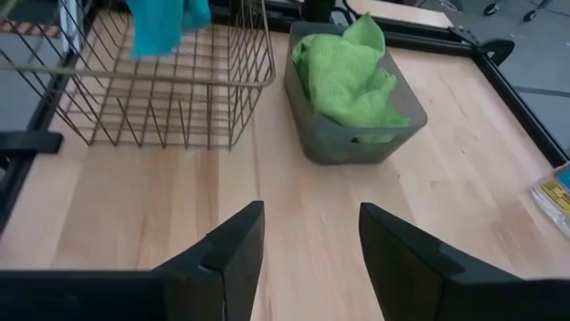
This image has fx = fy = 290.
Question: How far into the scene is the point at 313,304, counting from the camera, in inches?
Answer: 10.8

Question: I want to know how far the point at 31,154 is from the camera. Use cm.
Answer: 29.5

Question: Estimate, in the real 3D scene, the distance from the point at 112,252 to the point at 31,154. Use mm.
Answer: 142

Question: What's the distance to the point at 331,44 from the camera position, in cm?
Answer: 35.9

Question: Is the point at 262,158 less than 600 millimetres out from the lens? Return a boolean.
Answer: true

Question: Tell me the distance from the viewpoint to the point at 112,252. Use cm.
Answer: 26.1

